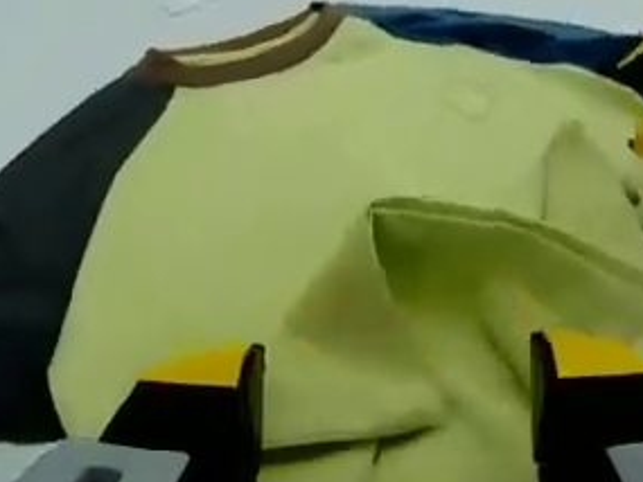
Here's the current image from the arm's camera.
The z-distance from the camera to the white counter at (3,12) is 34.0 cm.
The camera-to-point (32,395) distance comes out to 15.0 cm.
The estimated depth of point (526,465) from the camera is 13.7 cm.
